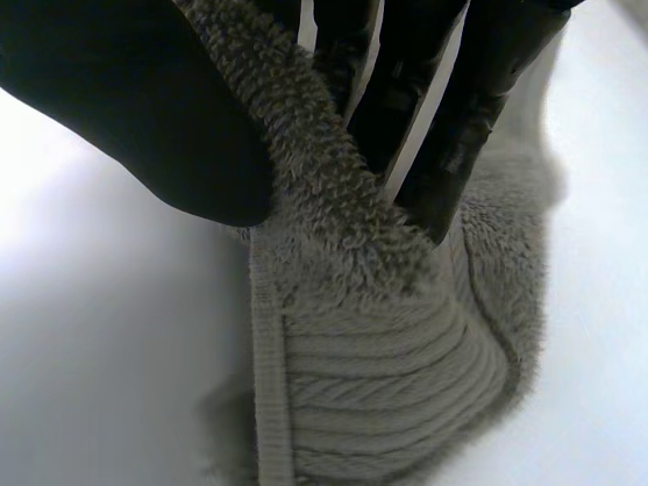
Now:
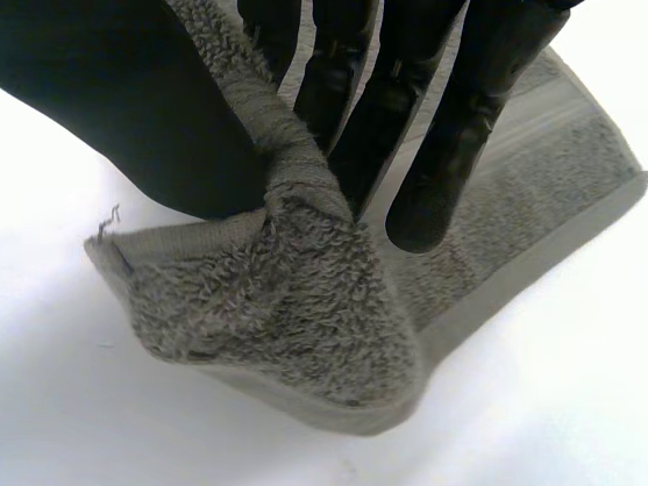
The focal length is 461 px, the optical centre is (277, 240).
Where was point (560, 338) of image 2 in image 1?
out of view
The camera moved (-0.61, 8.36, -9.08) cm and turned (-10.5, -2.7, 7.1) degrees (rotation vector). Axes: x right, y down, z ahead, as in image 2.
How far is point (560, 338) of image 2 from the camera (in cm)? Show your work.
Match in image 1: out of view, so can't triangulate
Depth by eye ≈ 31.0 cm
